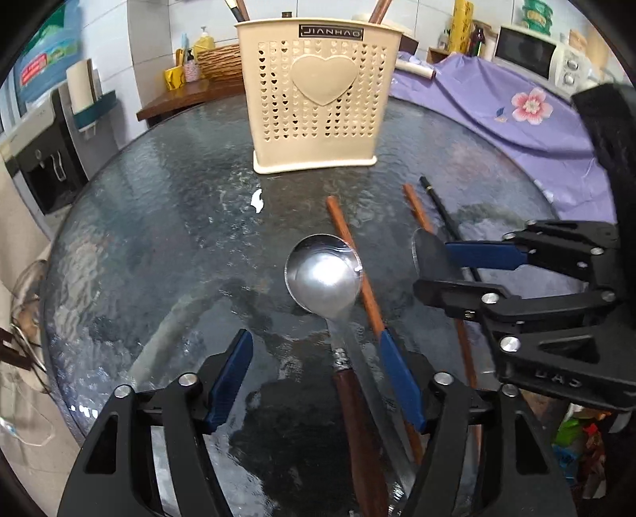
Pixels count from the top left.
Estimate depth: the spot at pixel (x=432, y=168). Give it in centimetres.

26.1 centimetres

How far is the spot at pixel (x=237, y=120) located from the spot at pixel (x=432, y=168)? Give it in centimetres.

31.8 centimetres

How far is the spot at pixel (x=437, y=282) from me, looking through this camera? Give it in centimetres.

11.4 centimetres

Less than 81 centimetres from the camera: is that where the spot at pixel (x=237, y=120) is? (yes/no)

Yes

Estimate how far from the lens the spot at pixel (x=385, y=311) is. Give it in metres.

0.146 metres

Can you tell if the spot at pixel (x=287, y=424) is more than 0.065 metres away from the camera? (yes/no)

Yes

